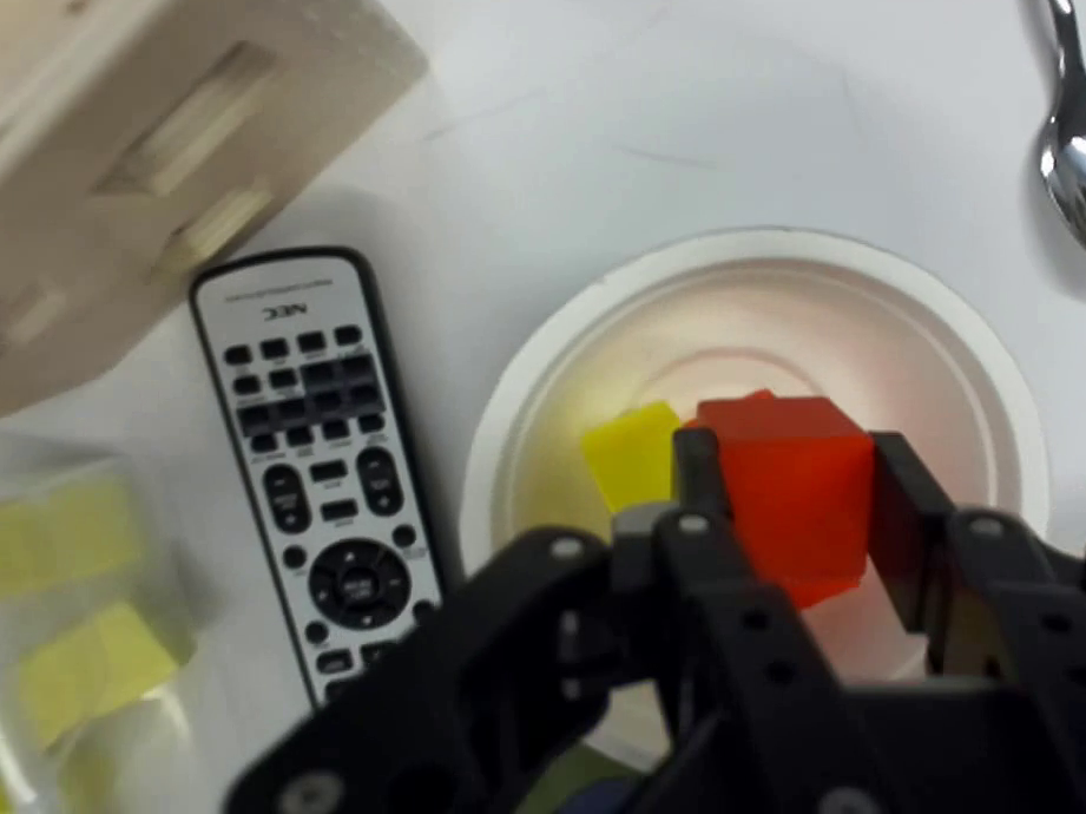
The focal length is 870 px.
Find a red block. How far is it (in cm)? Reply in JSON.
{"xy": [797, 450], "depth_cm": 15.5}
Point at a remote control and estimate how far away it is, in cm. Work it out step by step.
Location: (289, 320)
Opposite edges: (247, 493), (409, 444)
Size in pixels = √((409 - 247)² + (493 - 444)²) = 169 px
Physical size ≈ 4.9 cm
Depth = focal length · physical size / size in pixels = 870 · 4.9 / 169 = 25.2 cm
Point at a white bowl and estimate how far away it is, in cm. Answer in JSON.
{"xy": [788, 310], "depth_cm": 25.6}
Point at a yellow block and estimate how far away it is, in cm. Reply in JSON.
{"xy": [625, 446], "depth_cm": 24.5}
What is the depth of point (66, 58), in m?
0.114
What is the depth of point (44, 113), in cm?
11.6
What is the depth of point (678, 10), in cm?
25.2
